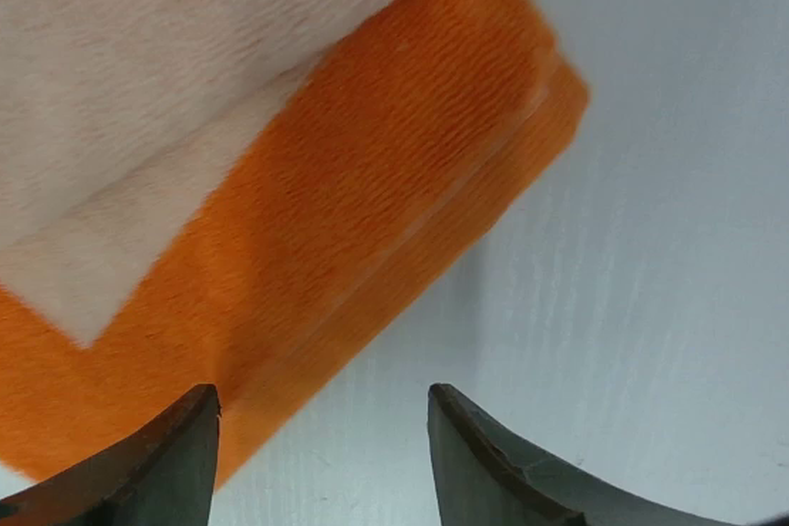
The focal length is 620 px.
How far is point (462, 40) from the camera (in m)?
0.14
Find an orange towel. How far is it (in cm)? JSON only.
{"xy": [346, 181], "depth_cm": 14.7}
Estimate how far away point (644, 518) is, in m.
0.07
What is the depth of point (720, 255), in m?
0.16
